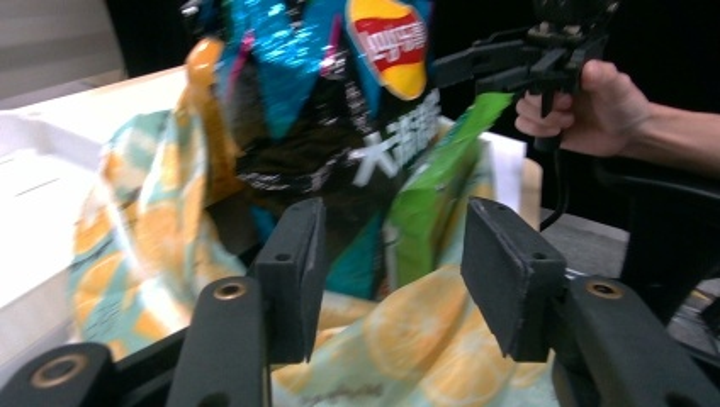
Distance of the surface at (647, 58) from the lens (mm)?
961 mm
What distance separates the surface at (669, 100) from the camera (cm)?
98.4 cm
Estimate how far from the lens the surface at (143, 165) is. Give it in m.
0.207 m
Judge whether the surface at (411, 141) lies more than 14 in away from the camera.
no
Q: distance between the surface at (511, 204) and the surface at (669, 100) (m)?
0.944 m
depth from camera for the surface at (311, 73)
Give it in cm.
14.0 cm
